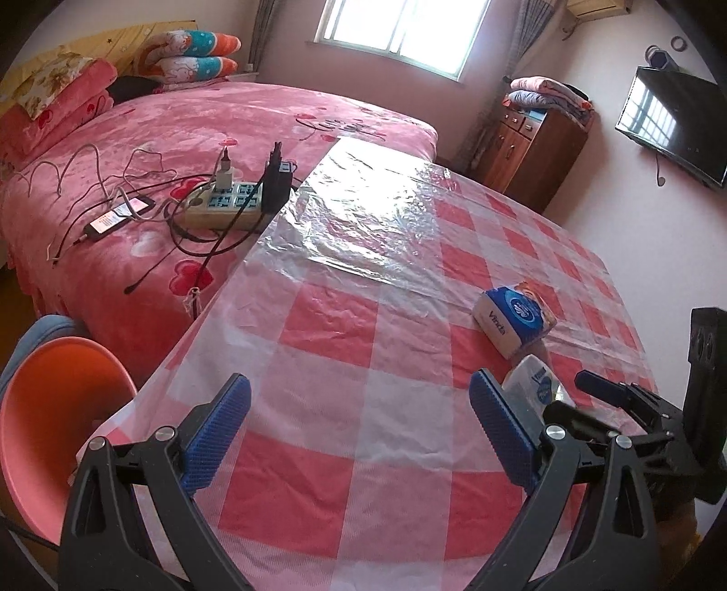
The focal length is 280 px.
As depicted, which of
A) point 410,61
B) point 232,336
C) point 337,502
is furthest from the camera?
point 410,61

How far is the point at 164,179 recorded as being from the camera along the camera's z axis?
1.379ft

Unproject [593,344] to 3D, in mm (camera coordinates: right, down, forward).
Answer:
(282, 57, 245)

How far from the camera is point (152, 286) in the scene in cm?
25.2

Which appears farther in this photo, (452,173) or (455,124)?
(455,124)

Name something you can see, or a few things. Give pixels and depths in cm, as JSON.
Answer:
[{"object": "table", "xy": [346, 482], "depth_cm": 11.5}]

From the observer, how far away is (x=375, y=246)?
0.245m

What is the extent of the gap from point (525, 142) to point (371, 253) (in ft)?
5.475

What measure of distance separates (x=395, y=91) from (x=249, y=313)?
267.3 centimetres

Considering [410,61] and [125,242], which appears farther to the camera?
[410,61]

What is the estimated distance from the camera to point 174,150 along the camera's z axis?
20.05 inches

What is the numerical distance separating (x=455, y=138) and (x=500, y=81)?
75.9 cm

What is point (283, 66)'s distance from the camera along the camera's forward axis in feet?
6.463

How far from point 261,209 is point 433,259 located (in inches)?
9.70

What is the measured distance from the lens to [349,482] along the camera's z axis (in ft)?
0.380

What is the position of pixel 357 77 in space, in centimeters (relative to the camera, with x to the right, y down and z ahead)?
(-1.8, -202.4, 198.8)

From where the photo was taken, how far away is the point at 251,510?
9.4cm

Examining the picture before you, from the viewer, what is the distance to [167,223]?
1.092ft
